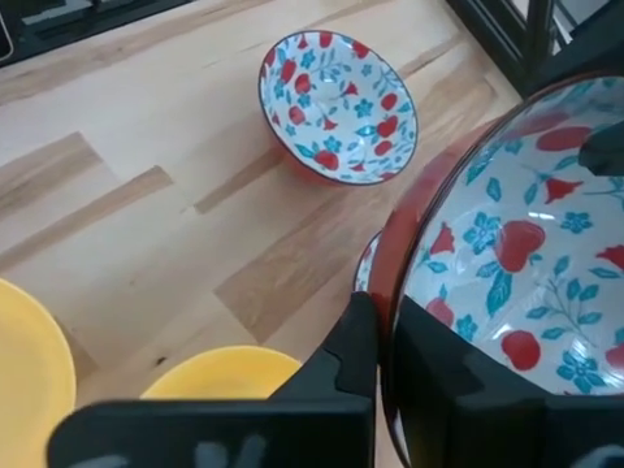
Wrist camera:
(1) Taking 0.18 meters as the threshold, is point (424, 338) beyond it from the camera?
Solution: No.
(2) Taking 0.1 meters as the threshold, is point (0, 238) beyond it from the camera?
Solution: Yes.
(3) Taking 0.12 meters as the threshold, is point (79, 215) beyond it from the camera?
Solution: Yes.
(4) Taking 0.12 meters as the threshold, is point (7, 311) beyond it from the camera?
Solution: Yes.
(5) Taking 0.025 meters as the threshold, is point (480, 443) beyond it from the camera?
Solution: Yes.
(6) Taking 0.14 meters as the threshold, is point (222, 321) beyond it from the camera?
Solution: Yes.
